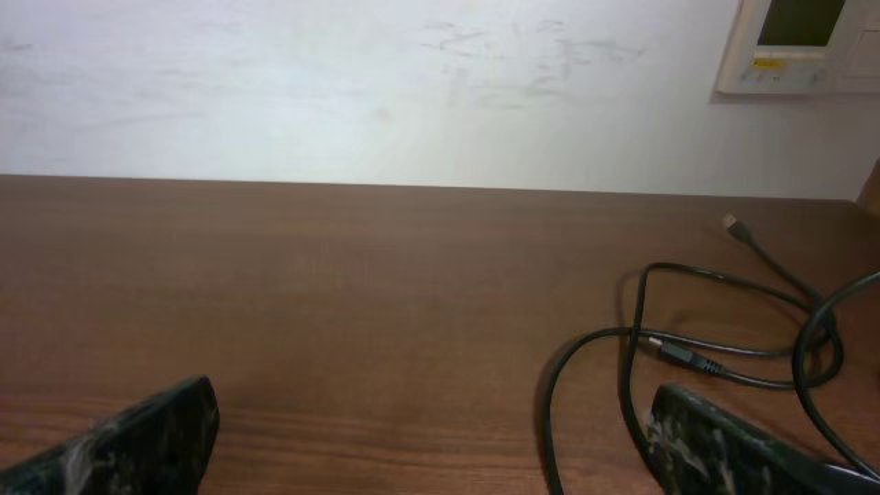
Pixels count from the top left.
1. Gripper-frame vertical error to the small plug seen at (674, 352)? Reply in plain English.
The gripper's vertical error to the small plug seen at (674, 352), expressed in its own frame, is 0.142 m down.
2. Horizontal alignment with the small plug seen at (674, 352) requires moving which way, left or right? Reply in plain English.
Relative to my fingers, the small plug seen at (674, 352) is on my right.
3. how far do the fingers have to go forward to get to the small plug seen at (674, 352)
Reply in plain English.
For the fingertips to be even with the small plug seen at (674, 352), the arm must advance 0.202 m.
